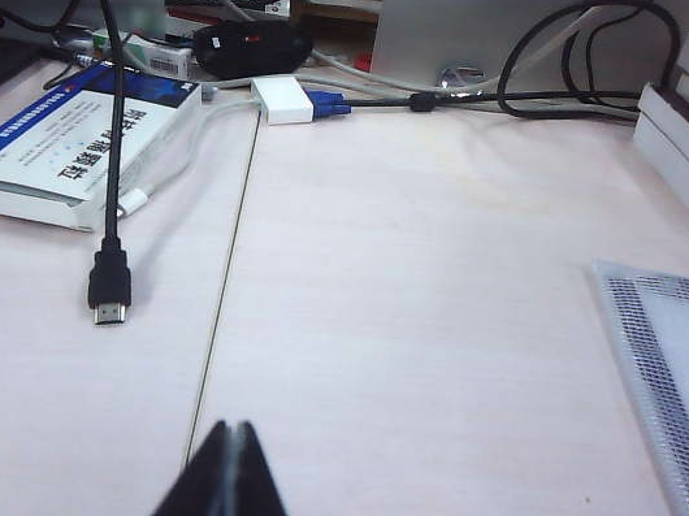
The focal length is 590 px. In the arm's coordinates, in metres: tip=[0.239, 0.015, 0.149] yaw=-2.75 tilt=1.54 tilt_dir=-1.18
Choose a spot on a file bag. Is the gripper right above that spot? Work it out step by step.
File bag: pixel (655, 360)
Spot straight below the gripper: below the picture
Error right in the picture: about 0.202 m
Error up in the picture: about 0.159 m
Picture right, in the arm's axes = (cos(yaw), sin(yaw)) = (cos(-2.75), sin(-2.75)) = (-0.924, -0.382)
Picture up, in the arm's axes = (-sin(yaw), cos(yaw)) = (0.382, -0.924)
Move = error right * picture right + error up * picture up = 0.202 * (-0.924, -0.382) + 0.159 * (0.382, -0.924) = (-0.126, -0.224) m
Goal = tip + move = (0.239, 0.015) + (-0.126, -0.224) = (0.113, -0.209) m
Distance to move = sqrt((-0.126)^2 + (-0.224)^2) = 0.257 m
Lined up (within 0.02 m)? 0.257 >= 0.02, so no
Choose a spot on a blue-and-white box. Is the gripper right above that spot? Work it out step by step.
Blue-and-white box: pixel (73, 147)
Spot straight below the gripper: below the picture
Error right in the picture: about -0.127 m
Error up in the picture: about 0.279 m
Picture right, in the arm's axes = (cos(yaw), sin(yaw)) = (cos(-2.75), sin(-2.75)) = (-0.924, -0.382)
Picture up, in the arm's axes = (-sin(yaw), cos(yaw)) = (0.382, -0.924)
Move = error right * picture right + error up * picture up = -0.127 * (-0.924, -0.382) + 0.279 * (0.382, -0.924) = (0.224, -0.209) m
Goal = tip + move = (0.239, 0.015) + (0.224, -0.209) = (0.463, -0.194) m
Distance to move = sqrt(0.224^2 + (-0.209)^2) = 0.306 m
Lined up (within 0.02 m)? 0.306 >= 0.02, so no
